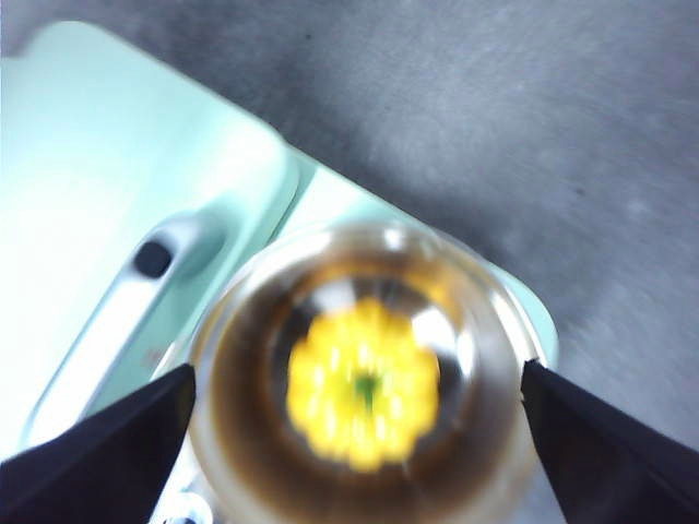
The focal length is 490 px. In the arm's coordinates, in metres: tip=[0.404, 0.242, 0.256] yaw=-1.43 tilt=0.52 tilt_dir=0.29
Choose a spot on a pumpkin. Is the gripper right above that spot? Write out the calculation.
Pumpkin: at (363, 384)
Where the gripper would land: (378, 356)
Offset right in the picture ≈ -0.007 m
Offset up in the picture ≈ -0.013 m
Picture right, in the arm's axes = (cos(yaw), sin(yaw)) = (cos(-1.43), sin(-1.43)) = (0.140, -0.990)
Picture up, in the arm's axes = (-sin(yaw), cos(yaw)) = (0.990, 0.140)
Move = offset right * picture right + offset up * picture up = -0.007 * (0.140, -0.990) + (-0.013) * (0.990, 0.140) = (-0.014, 0.005) m
Goal = tip + move = (0.404, 0.242) + (-0.014, 0.005) = (0.390, 0.247) m
Length of the move = sqrt((-0.014)^2 + 0.005^2) = 0.015 m
Lined up (within 0.02 m)? 0.015 < 0.02, so yes
